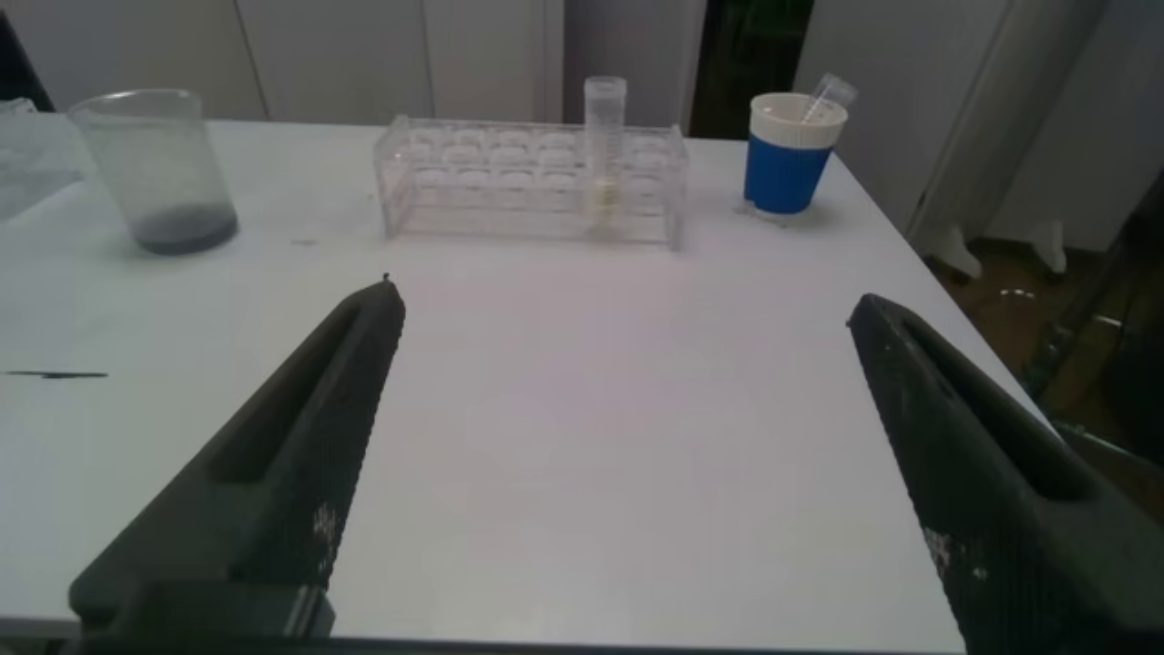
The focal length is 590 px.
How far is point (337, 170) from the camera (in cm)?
57.6
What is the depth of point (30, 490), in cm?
28.9
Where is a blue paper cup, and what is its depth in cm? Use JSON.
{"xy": [790, 144], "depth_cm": 47.2}
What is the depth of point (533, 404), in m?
0.342
